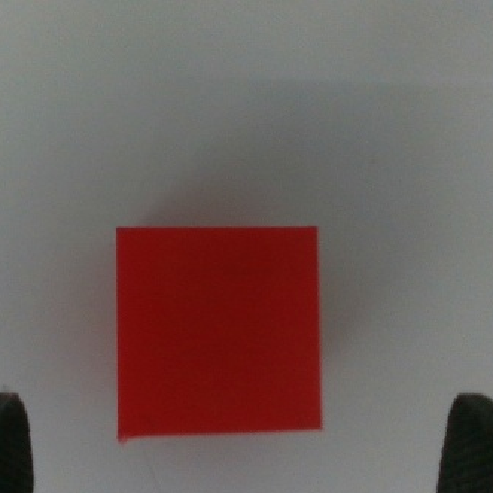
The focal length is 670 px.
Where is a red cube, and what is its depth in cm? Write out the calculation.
Position in the image: (218, 331)
Opposite edges: (215, 226), (220, 433)
Size in pixels = sqrt((220 - 215)**2 + (433 - 226)**2) = 207 px
Real size ~ 4.7 cm
Depth = focal length * real size / size in pixels = 670 * 4.7 / 207 = 15.2 cm
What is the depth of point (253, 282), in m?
0.154
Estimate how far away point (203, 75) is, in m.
0.206
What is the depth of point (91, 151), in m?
0.203
